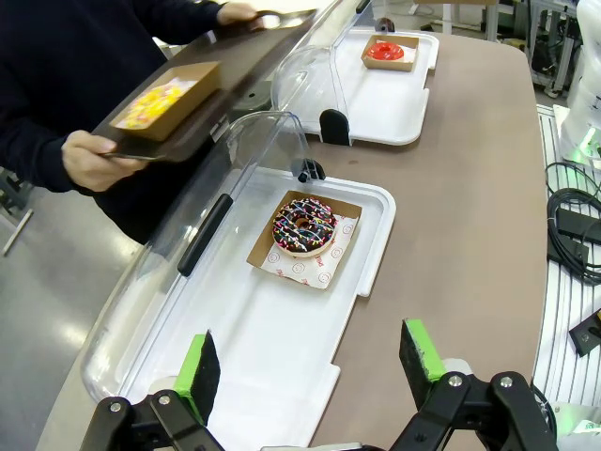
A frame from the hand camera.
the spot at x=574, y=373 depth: 431 millimetres.
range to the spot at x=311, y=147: 642 millimetres.
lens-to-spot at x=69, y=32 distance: 385 millimetres.
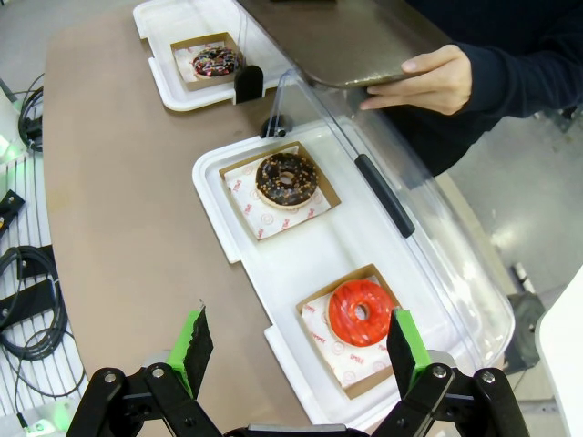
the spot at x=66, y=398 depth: 439 millimetres.
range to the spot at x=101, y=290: 408 millimetres.
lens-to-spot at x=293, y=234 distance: 485 millimetres.
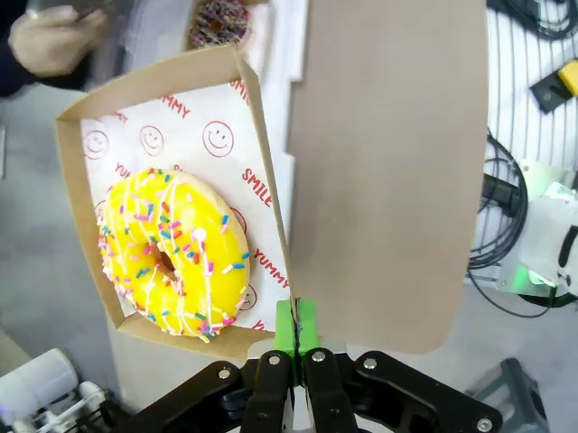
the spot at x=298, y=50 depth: 389 millimetres.
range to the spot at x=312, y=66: 414 millimetres.
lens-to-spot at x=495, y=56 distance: 453 millimetres.
